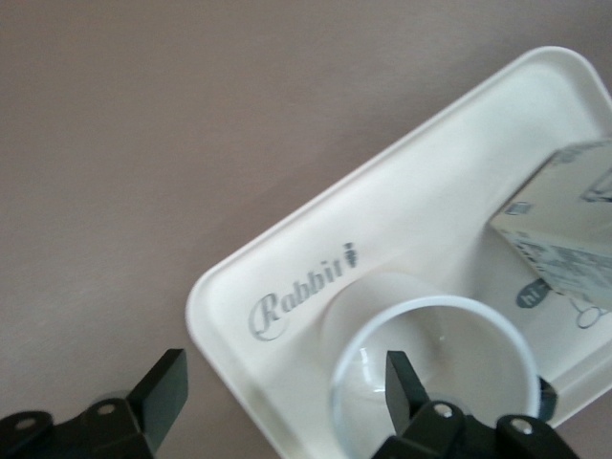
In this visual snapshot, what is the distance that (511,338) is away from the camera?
0.17 meters

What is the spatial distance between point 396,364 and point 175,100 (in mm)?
200

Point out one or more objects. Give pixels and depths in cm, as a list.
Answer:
- cup (435, 369): 24.9 cm

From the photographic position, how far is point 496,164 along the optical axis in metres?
0.24

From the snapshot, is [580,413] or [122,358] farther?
[580,413]

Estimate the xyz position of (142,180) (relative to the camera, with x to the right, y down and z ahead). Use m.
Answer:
(-0.106, -0.034, 0.234)

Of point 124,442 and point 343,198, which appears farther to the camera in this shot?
point 343,198

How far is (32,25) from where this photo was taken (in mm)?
225

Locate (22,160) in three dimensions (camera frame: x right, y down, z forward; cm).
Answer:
(-17.9, -4.6, 22.9)

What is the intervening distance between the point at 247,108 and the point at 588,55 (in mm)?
230

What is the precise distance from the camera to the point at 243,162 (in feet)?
0.78

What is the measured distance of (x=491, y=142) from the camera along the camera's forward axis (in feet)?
0.80

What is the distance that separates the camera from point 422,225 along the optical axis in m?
0.24

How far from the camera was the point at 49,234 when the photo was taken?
0.765 ft

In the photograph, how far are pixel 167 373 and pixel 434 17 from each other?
0.26m

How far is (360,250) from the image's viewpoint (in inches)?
9.59

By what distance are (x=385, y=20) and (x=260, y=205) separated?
14.4 centimetres

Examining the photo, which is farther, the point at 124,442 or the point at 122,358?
the point at 122,358
